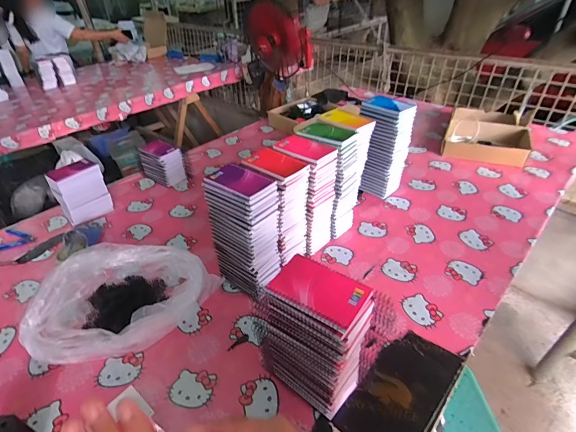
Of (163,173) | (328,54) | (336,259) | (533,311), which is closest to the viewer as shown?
(336,259)

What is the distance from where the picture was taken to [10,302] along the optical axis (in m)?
0.812

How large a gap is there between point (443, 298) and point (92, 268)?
830 mm

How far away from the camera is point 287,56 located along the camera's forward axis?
230.3cm

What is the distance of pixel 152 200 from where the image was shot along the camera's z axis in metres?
1.170

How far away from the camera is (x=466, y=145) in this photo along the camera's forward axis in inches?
55.33

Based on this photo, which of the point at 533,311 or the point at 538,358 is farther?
the point at 533,311

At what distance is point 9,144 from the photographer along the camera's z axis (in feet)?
5.813

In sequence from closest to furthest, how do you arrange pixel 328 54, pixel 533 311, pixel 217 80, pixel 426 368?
pixel 426 368
pixel 533 311
pixel 328 54
pixel 217 80

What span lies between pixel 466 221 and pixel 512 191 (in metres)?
0.297

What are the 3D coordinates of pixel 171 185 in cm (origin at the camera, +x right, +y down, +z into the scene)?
(-43.7, -11.4, 122.7)

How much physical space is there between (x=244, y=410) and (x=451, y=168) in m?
1.138

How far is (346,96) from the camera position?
6.440 ft

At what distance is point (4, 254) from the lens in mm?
955

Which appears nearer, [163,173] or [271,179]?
[271,179]

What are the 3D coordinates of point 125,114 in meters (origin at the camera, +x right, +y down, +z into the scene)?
(-1.080, -0.673, 2.193)

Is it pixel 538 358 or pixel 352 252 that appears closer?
pixel 352 252

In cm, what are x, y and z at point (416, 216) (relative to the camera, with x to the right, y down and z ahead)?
(39.9, 0.3, 107.3)

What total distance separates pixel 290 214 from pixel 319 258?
0.203 m

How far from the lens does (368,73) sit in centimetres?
214.7

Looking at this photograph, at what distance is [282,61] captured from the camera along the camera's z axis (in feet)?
7.764

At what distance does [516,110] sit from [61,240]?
2.099m

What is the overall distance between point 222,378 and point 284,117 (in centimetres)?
120.7
